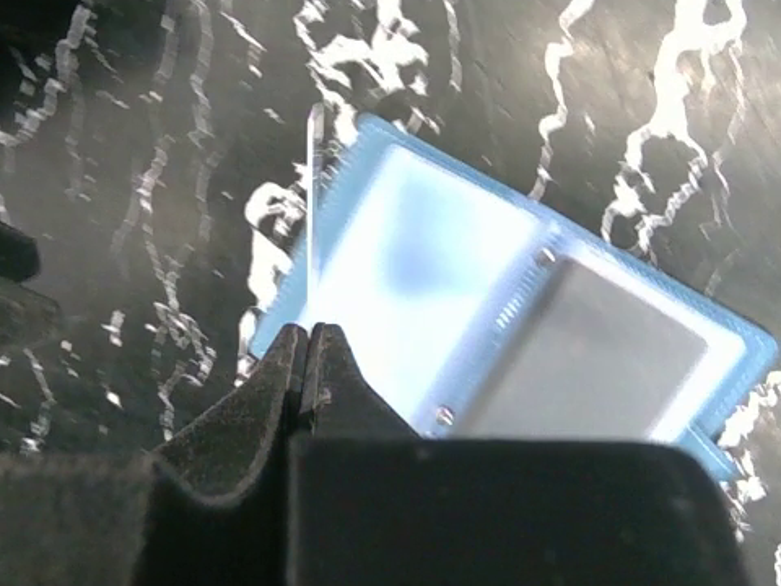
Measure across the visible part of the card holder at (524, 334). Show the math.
True span ≈ 15.4 cm
Opposite edges: (313, 234), (717, 430)
Apparent span = √((717 - 313)² + (430 - 234)²) = 449 px
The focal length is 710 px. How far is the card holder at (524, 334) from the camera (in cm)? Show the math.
Depth = focal length × true span / apparent span = 710 × 15.4 / 449 = 24.4 cm
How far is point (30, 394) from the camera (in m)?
0.35
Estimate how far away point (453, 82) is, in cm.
25.3
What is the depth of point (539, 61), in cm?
24.2
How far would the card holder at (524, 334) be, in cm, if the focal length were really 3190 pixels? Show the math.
Depth = focal length × true span / apparent span = 3190 × 15.4 / 449 = 109.4 cm
